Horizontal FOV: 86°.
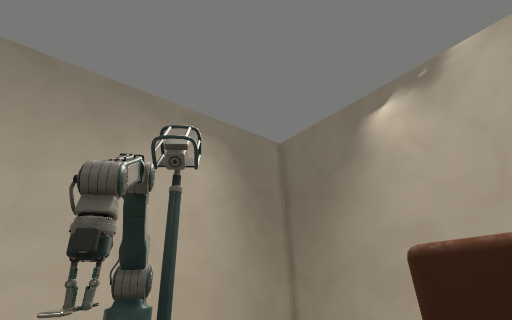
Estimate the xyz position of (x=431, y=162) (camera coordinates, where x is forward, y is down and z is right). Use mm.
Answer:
(2281, 21, 1456)

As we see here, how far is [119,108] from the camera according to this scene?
252.7 centimetres

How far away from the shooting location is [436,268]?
2.972 feet

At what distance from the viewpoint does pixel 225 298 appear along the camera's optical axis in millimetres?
2537

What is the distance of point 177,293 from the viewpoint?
7.492 feet

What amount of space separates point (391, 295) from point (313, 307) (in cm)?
85.3

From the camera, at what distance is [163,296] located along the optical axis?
1023mm

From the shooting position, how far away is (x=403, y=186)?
2.410 meters

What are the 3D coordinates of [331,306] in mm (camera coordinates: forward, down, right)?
(2663, 1419, 731)

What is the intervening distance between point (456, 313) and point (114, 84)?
2858 mm

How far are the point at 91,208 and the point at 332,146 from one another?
2915 mm

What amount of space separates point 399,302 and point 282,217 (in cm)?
149.5

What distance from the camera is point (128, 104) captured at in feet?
8.524

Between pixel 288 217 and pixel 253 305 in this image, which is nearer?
pixel 253 305

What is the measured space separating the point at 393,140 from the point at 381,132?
15.6cm

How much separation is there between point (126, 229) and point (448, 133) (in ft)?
8.011

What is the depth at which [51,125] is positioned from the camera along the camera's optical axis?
2126 mm

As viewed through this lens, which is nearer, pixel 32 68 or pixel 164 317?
pixel 164 317

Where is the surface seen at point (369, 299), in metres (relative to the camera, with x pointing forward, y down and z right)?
(2.402, 1.218, 0.991)

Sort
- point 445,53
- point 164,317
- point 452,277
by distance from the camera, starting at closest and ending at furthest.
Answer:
point 452,277
point 164,317
point 445,53

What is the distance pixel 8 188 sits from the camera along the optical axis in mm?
1834

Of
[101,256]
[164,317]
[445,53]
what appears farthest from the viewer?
[445,53]
